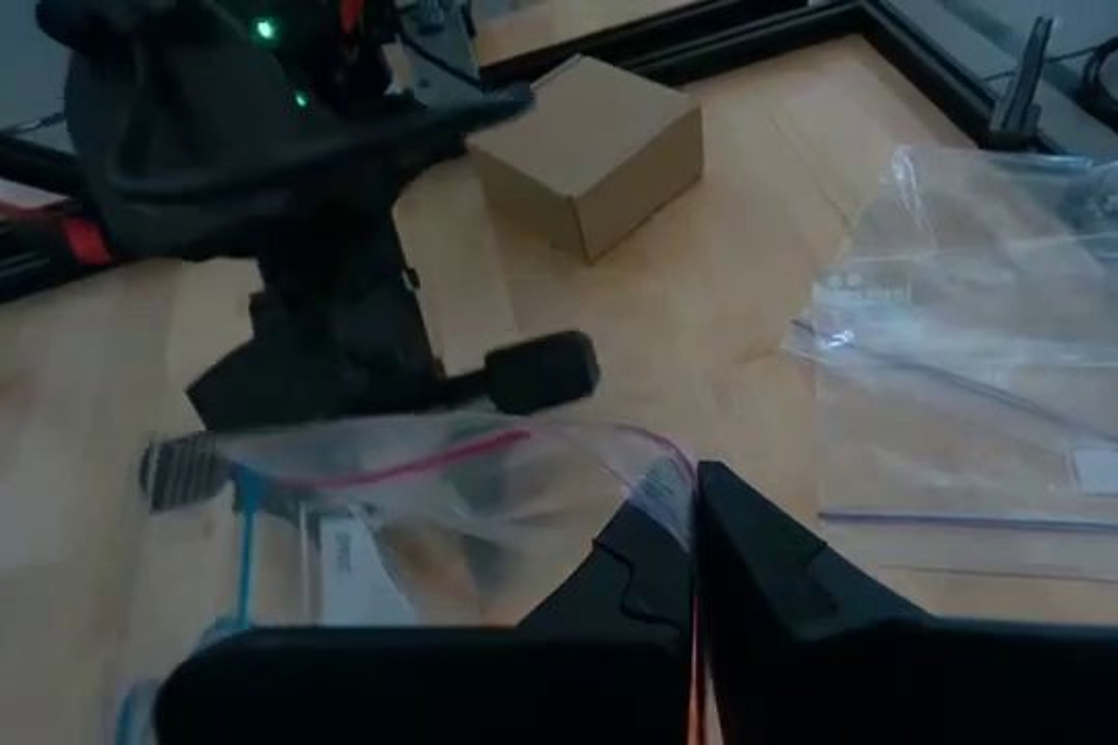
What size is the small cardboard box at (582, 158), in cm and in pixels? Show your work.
Physical size ≈ 12.0 cm
Opposite edges: (513, 216), (667, 90)
Size in pixels = √((667 - 513)² + (216 - 90)²) = 199 px
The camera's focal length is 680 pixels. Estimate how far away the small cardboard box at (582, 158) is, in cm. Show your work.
Distance = focal length × physical size / size in pixels = 680 × 12.0 / 199 = 41.0 cm
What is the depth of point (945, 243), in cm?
36.1
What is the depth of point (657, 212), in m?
0.42
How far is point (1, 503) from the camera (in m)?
0.37
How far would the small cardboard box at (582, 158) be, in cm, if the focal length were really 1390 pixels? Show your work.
Distance = focal length × physical size / size in pixels = 1390 × 12.0 / 199 = 83.8 cm
